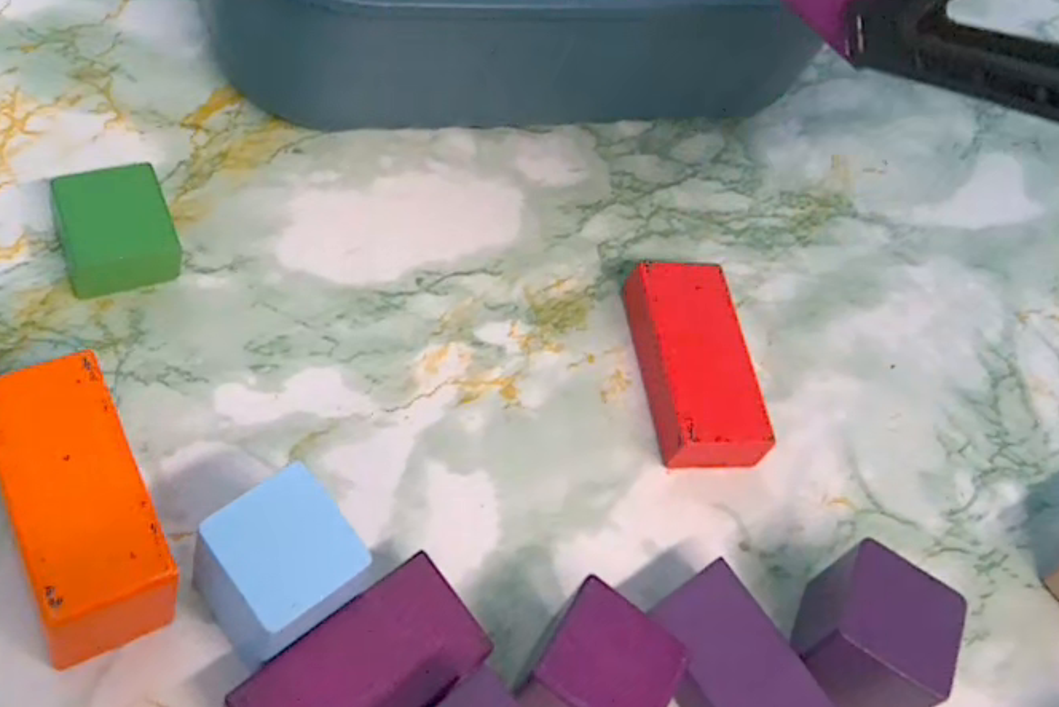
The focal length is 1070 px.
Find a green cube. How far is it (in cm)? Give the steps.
Location: (115, 229)
Edge pixels: (103, 169), (129, 291)
Apparent span = √((129 - 103)² + (291 - 169)²) = 125 px
Real span ≈ 3.5 cm
Depth = focal length · real span / apparent span = 1070 · 3.5 / 125 = 30.0 cm
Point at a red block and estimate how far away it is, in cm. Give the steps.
Location: (692, 361)
Edge pixels: (669, 264), (724, 467)
Apparent span = √((724 - 669)² + (467 - 264)²) = 210 px
Real span ≈ 6.2 cm
Depth = focal length · real span / apparent span = 1070 · 6.2 / 210 = 31.6 cm
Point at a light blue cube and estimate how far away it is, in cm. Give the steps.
Location: (279, 556)
Edge pixels: (232, 500), (316, 621)
Apparent span = √((316 - 232)² + (621 - 500)²) = 147 px
Real span ≈ 3.2 cm
Depth = focal length · real span / apparent span = 1070 · 3.2 / 147 = 23.3 cm
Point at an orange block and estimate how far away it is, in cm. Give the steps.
Location: (77, 501)
Edge pixels: (12, 529), (145, 488)
Apparent span = √((145 - 12)² + (529 - 488)²) = 139 px
Real span ≈ 2.9 cm
Depth = focal length · real span / apparent span = 1070 · 2.9 / 139 = 22.3 cm
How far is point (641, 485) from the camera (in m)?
0.310
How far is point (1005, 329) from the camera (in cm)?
37.5
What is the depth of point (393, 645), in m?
0.254
